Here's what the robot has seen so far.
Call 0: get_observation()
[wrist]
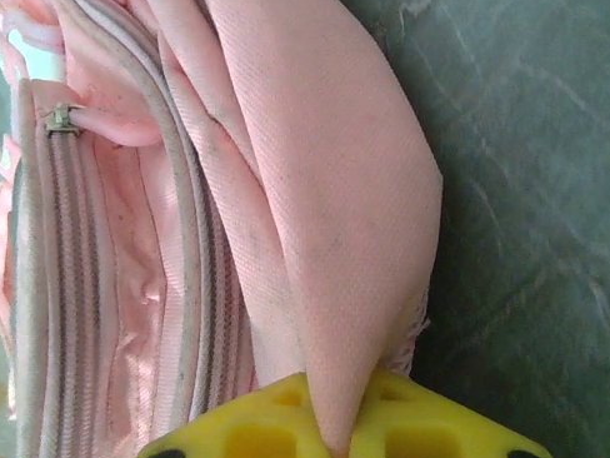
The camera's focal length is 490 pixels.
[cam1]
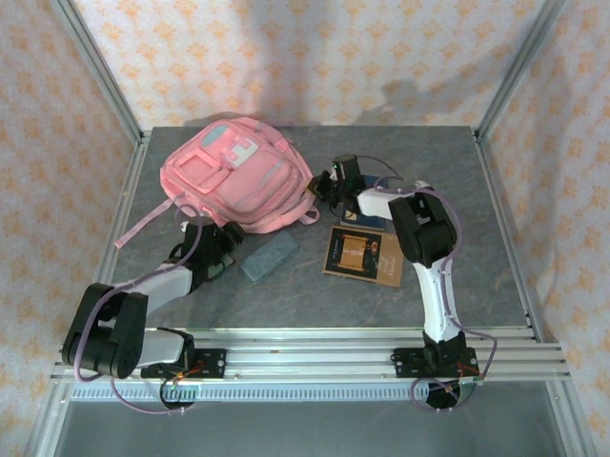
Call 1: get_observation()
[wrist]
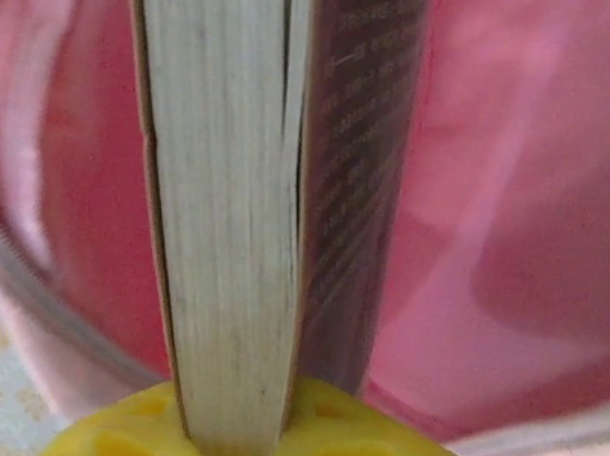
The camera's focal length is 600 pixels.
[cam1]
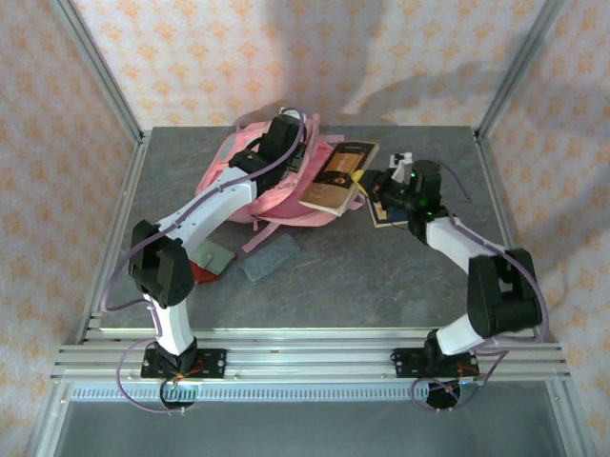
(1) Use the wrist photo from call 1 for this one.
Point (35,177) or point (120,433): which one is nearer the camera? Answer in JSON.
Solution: {"estimate": "point (120,433)"}
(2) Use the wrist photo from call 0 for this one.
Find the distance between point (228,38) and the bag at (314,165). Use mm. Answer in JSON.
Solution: {"estimate_mm": 30}
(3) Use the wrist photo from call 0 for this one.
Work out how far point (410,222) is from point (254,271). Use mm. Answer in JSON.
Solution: {"estimate_mm": 32}
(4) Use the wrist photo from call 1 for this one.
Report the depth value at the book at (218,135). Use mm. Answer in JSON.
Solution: {"estimate_mm": 59}
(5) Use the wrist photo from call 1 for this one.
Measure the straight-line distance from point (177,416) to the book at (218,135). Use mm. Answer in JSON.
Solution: {"estimate_mm": 40}
